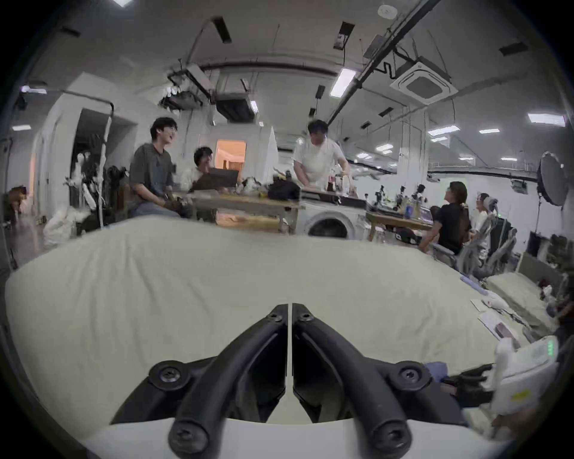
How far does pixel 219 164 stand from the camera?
224.04 inches

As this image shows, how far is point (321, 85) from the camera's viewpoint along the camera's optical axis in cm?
493.5

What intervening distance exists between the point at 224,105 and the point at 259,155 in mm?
2209

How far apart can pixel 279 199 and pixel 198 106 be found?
5664 millimetres

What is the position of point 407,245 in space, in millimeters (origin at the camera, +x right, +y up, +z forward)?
(2893, -377, 3420)

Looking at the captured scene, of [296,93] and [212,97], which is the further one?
[296,93]

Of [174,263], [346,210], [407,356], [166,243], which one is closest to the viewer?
[407,356]

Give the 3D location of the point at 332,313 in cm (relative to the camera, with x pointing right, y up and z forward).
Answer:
(10.3, -19.2, 35.1)

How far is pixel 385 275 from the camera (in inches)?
22.62

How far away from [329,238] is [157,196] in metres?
1.40

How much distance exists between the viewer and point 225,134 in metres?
5.33

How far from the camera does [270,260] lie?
1.977 ft

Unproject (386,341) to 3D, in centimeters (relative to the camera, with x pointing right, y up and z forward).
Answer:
(20.5, -22.9, 26.4)

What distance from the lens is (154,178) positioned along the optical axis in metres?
1.11

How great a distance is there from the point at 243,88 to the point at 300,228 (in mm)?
7538

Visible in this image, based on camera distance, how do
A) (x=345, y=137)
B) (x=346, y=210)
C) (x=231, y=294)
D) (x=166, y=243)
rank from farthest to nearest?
1. (x=345, y=137)
2. (x=346, y=210)
3. (x=166, y=243)
4. (x=231, y=294)

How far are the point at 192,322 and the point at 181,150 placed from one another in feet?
20.62

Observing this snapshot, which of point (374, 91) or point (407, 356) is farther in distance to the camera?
point (374, 91)

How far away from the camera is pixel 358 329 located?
0.30m

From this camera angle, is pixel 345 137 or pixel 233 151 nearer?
pixel 233 151

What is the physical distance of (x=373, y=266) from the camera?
0.66 metres

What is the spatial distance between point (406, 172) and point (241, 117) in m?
6.24

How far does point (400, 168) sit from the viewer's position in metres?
5.45
